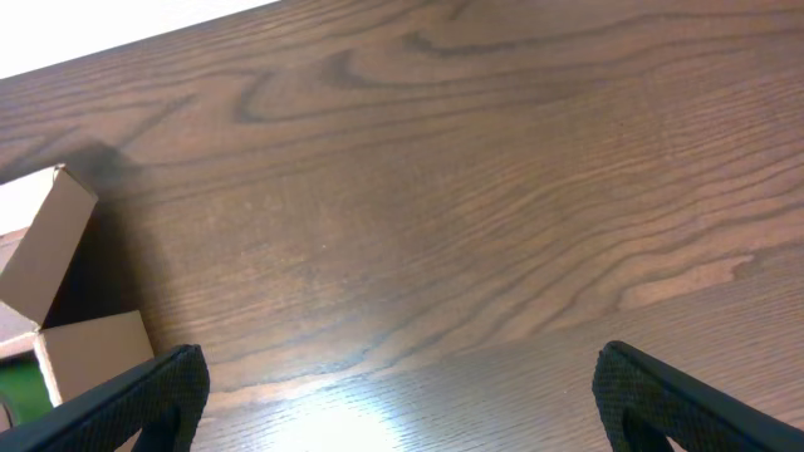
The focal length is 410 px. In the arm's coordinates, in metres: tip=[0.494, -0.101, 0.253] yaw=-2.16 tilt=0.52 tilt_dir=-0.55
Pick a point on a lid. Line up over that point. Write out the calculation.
Lid: pixel (45, 200)
Spot straight below the gripper: (406, 293)
Gap right in the picture ≈ -0.271 m
Gap up in the picture ≈ 0.073 m
Picture right, in the arm's axes = (cos(yaw), sin(yaw)) = (cos(-2.16), sin(-2.16)) = (-0.556, -0.831)
Picture up, in the arm's axes = (-sin(yaw), cos(yaw)) = (0.831, -0.556)
Move = gap right × picture right + gap up × picture up = -0.271 × (-0.556, -0.831) + 0.073 × (0.831, -0.556) = (0.211, 0.185) m
New position = tip + move = (0.494, -0.101) + (0.211, 0.185) = (0.705, 0.084) m
Length of the move = √(0.211² + 0.185²) = 0.281 m
Already lined up (within 0.02 m)? 0.281 ≥ 0.02, so no
